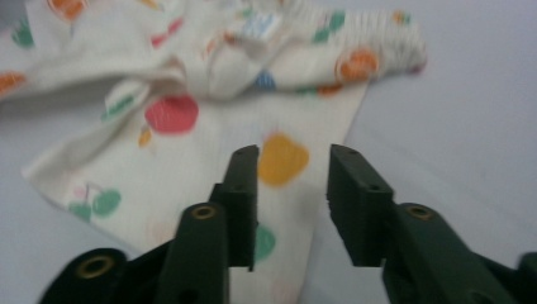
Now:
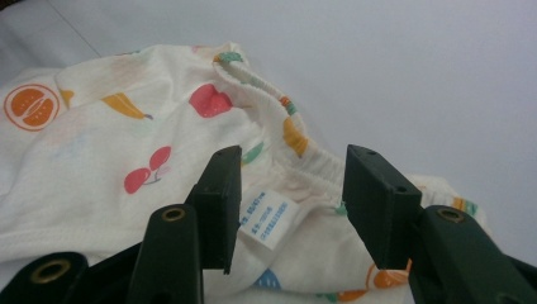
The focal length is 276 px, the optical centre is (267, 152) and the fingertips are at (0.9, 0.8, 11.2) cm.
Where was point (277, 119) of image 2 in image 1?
out of view
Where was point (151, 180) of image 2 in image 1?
[171, 36]
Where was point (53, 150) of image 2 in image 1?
[97, 16]
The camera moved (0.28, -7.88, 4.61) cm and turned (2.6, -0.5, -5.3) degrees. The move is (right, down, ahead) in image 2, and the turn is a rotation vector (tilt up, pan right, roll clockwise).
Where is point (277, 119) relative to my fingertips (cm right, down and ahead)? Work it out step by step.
In image 1: out of view, so can't triangulate
Depth ≈ 14.8 cm
Right of the camera = (x - centre x) · depth / focal length = (277 - 267) · 14.8 / 276 = 0.5 cm
Down from the camera = (y - centre y) · depth / focal length = (119 - 152) · 14.8 / 276 = -1.8 cm
From the fingertips = (right, down, depth) - fingertips = (0.5, -1.8, 14.8) - (0.9, 0.8, 11.2) = (-0.4, -2.6, 3.6) cm
Between the fingers? no
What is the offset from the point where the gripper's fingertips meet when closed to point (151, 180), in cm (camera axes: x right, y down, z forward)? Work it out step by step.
In image 1: (171, 36)
Lens distortion: small
Without the rotation = (171, 36) rotated by (-2.6, 0.5, 5.3) degrees = (186, 43)
Parallax in y = 43 - 180 = -137 px
Pixels from centre = 43 - 152 = -109 px
Depth = (focal length · move down - pixels from centre · move ahead) / parallax = (276 · (-7.88) - (-109) · 4.61) / (-137) = (-2174.88 - (-502.49)) / (-137) = -1672.39 / (-137) = 12.2 cm
Right of the camera = (x - centre x) · depth / focal length = (151 - 267) · 12.2 / 276 = -5.1 cm
Down from the camera = (y - centre y) · depth / focal length = (180 - 152) · 12.2 / 276 = 1.2 cm
From the fingertips = (right, down, depth) - fingertips = (-5.1, 1.2, 12.2) - (0.9, 0.8, 11.2) = (-6.0, 0.4, 1.0) cm
Between the fingers? no
